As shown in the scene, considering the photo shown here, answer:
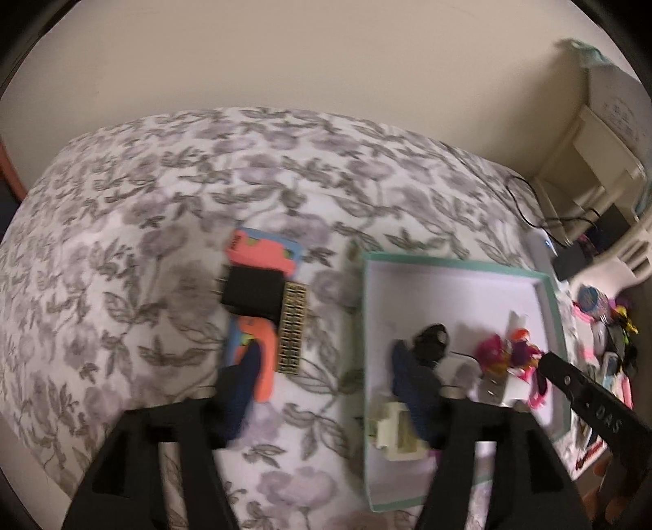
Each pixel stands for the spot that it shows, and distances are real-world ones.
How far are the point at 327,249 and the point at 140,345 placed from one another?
22.1 centimetres

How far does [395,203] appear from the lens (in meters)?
0.306

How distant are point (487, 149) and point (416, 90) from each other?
0.224 m

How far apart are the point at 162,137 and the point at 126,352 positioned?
386 millimetres

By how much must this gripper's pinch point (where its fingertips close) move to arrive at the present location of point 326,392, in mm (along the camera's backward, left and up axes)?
(-71, -1, -62)

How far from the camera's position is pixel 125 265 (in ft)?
0.741

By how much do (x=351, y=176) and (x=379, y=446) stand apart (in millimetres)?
311

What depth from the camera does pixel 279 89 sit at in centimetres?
37.0

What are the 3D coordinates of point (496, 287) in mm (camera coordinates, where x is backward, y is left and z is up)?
(-268, -221, -9)

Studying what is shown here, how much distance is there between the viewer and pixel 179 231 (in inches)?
9.96

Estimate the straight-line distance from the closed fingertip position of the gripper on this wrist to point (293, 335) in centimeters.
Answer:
8.1

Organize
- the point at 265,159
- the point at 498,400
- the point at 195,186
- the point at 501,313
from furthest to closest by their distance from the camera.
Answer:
the point at 265,159 → the point at 195,186 → the point at 501,313 → the point at 498,400

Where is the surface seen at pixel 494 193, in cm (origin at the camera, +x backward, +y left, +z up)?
(-36.3, -31.0, 16.0)

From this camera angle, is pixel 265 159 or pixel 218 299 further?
pixel 265 159

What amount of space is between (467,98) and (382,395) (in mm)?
538

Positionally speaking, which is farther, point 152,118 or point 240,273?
point 152,118

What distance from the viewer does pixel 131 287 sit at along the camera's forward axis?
0.710 feet

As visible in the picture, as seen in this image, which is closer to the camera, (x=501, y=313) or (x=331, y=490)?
(x=331, y=490)

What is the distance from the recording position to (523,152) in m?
0.407

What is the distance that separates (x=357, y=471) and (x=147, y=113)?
29.33 inches

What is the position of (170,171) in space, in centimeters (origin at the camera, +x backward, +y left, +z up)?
(-29.6, 23.0, 16.2)

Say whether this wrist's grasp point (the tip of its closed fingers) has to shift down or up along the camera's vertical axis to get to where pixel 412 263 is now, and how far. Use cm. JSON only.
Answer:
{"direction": "up", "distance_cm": 5.2}

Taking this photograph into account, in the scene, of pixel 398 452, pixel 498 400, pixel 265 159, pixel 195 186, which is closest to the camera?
pixel 398 452

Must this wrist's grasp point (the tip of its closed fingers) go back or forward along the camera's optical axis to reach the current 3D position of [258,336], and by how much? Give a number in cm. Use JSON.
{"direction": "forward", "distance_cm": 6.5}

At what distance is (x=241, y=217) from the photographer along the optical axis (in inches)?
10.62

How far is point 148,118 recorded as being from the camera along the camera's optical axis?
14.69 inches

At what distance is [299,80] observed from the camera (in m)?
0.355
